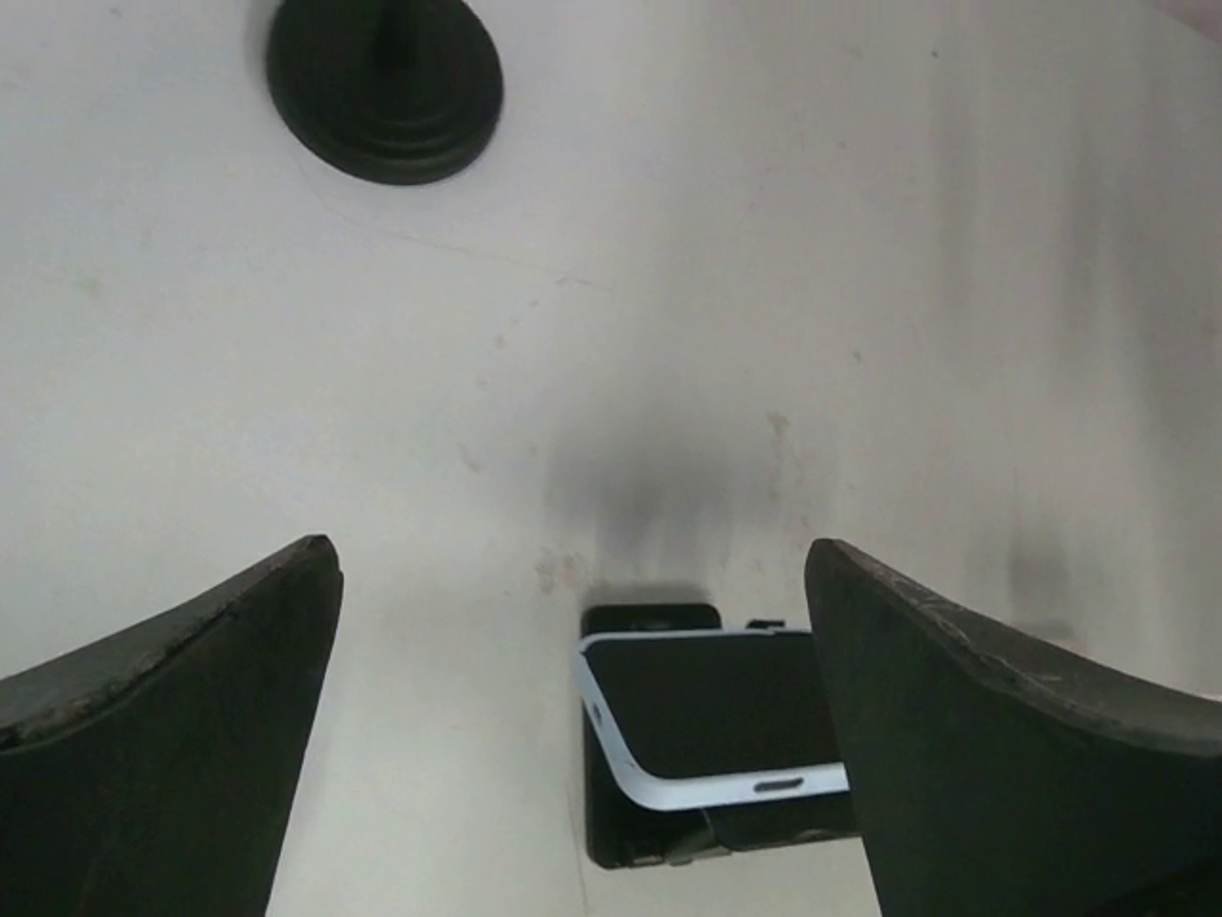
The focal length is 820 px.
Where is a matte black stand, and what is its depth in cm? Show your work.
Pixel: (384, 65)
Opposite edges: (272, 92), (503, 92)
Apparent span = 503 - 272 = 231 px
Actual span ≈ 10.9 cm
Distance = focal length · actual span / apparent span = 820 · 10.9 / 231 = 38.7 cm
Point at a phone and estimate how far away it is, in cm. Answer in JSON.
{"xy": [705, 698], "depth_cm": 29.3}
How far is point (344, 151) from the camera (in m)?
0.375
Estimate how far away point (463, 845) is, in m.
0.343
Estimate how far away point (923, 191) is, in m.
0.512
